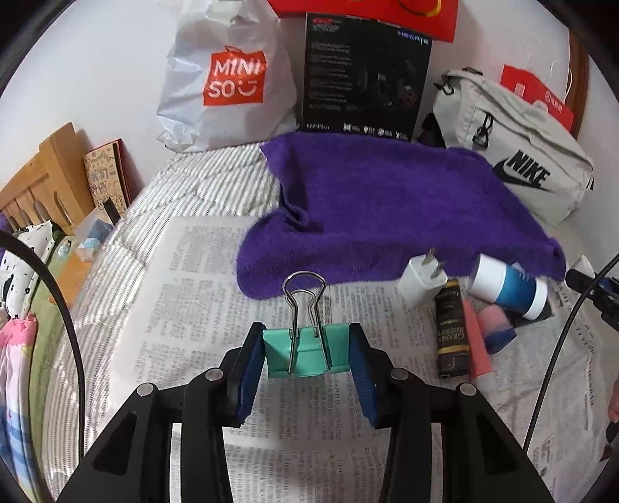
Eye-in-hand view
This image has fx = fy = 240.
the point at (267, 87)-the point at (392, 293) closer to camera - the point at (392, 293)
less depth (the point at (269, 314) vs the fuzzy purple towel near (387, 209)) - the point at (269, 314)
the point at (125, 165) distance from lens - 48 cm
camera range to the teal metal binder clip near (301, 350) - 11 cm
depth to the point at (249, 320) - 16 cm
